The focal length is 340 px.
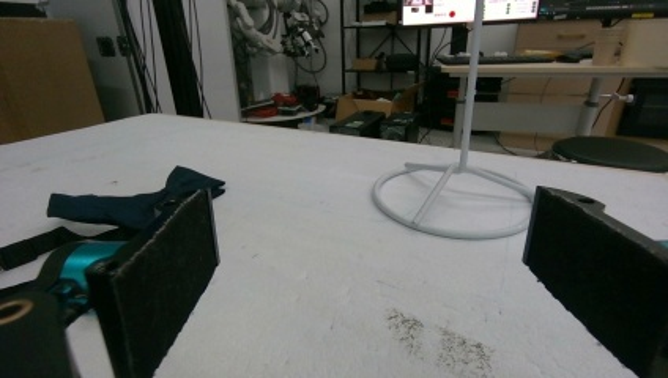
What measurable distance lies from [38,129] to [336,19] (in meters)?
2.527

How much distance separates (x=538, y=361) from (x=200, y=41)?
8.434 feet

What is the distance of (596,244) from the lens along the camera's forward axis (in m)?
0.071

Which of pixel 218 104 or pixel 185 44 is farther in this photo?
pixel 218 104

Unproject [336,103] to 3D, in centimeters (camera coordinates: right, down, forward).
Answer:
(2.2, -79.9, 321.2)

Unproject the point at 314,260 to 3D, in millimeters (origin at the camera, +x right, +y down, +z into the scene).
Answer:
(-13, 47, 221)

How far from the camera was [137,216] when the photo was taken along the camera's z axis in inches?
9.67

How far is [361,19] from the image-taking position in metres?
3.066

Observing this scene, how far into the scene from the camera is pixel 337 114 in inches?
114.63

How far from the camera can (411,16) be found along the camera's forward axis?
1600mm

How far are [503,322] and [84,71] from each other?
2.105 meters

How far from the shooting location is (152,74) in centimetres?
130.7

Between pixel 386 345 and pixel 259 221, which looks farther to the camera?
pixel 259 221

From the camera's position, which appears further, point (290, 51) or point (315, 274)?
point (290, 51)

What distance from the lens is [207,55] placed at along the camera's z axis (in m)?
2.333

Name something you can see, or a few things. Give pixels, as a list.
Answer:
- bow tie [131, 207]

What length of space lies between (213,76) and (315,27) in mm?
1182

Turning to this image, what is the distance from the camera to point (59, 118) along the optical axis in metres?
1.626
